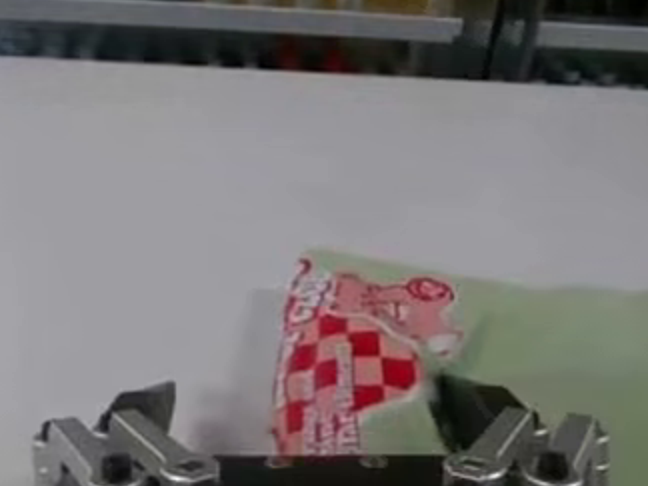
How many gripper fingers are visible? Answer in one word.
Two

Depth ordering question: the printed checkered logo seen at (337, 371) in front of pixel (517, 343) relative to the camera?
Yes

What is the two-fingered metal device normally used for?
It is normally used for gripping and picking up objects.

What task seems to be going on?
Handling a printed green cloth

